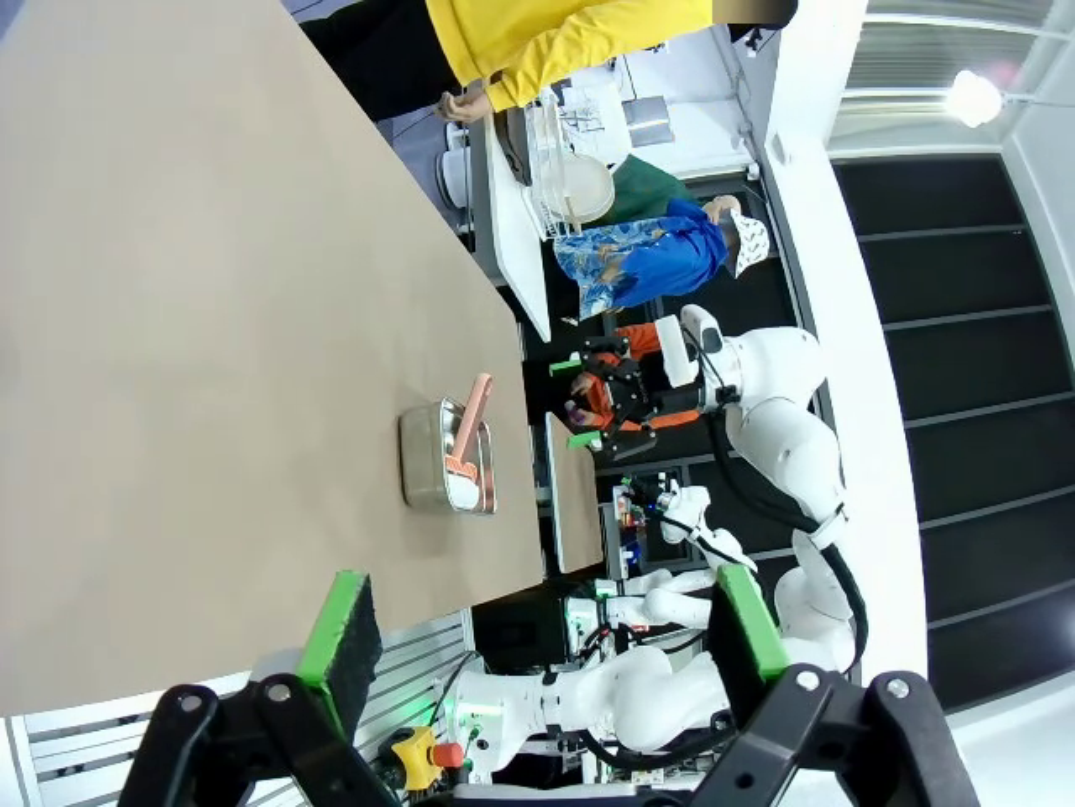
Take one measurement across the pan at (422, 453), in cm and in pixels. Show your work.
Actual span ≈ 12.0 cm
Opposite edges: (442, 399), (450, 511)
Span in the image = √((450 − 442)² + (511 − 399)²) = 112 px
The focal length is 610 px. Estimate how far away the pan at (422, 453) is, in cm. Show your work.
Distance = focal length × actual span ÷ span in the image = 610 × 12.0 ÷ 112 = 65.4 cm
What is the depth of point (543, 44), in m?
1.102
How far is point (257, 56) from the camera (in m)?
0.436
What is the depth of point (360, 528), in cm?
53.7
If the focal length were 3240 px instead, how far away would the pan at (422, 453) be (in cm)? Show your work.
Distance = focal length × actual span ÷ span in the image = 3240 × 12.0 ÷ 112 = 347.1 cm
